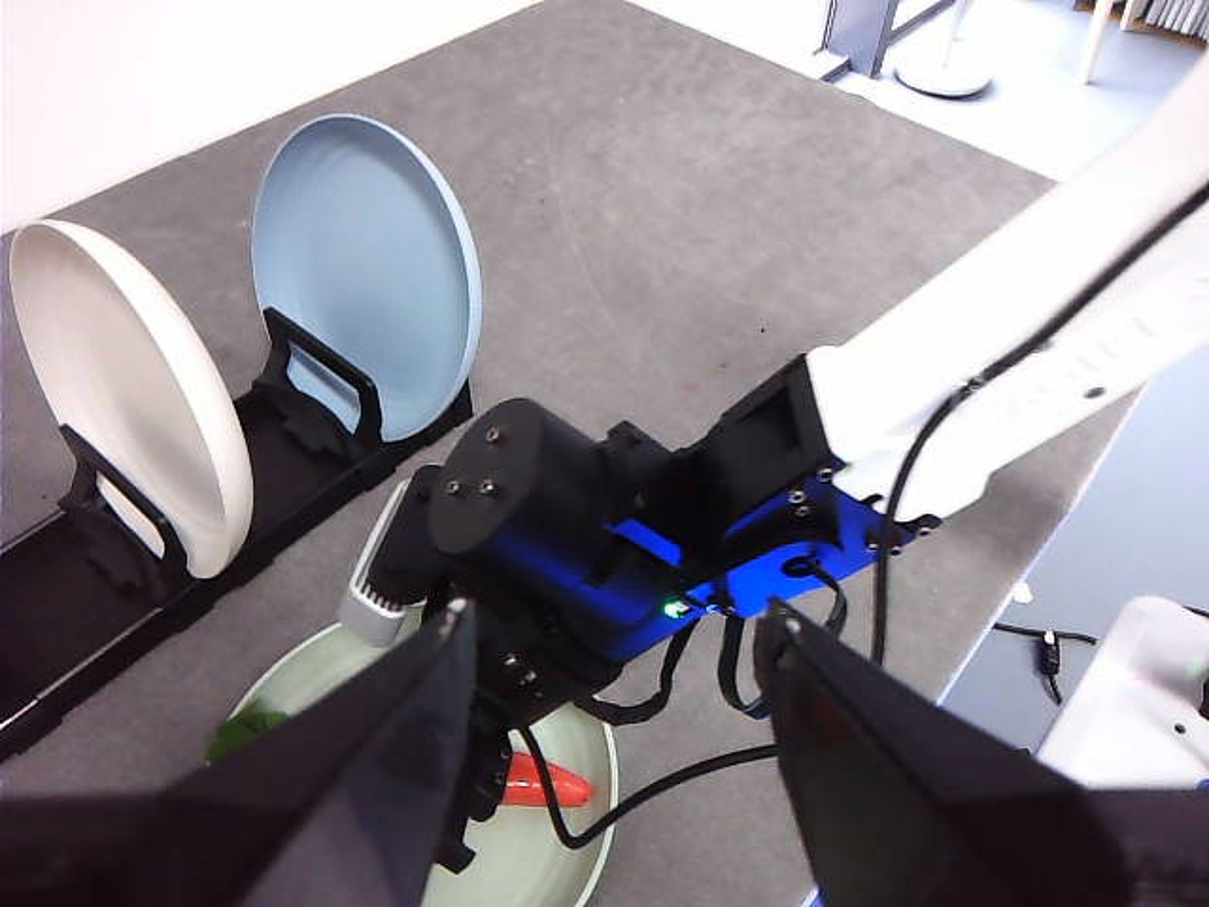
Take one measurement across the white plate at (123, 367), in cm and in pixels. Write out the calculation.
Physical span ≈ 18.9 cm
Opposite edges: (27, 227), (239, 545)
Apparent span = sqrt((239 - 27)^2 + (545 - 227)^2) = 382 px
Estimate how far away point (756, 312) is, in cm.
70.2
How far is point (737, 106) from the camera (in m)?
0.917
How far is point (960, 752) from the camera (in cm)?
8.5
